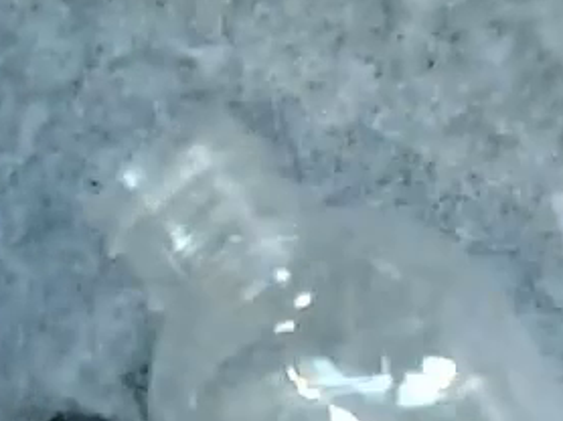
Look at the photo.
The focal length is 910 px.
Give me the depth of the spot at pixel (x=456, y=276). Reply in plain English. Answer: Roughly 12.2 centimeters from the viewpoint.
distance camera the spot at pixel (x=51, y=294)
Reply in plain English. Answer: About 11.3 centimeters.
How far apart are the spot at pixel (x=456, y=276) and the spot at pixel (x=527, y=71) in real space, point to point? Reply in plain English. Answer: Roughly 2.7 centimeters in a straight line.
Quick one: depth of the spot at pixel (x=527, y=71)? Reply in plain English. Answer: It's about 12.0 centimeters away.
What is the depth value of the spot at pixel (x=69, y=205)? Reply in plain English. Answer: I'd estimate 11.2 centimeters.
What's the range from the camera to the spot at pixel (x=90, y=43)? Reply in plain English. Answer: 10.9 centimeters, roughly.
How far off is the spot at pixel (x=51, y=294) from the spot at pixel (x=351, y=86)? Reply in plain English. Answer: approx 4.6 centimeters
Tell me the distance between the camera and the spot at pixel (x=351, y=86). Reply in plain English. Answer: Close to 11.6 centimeters.
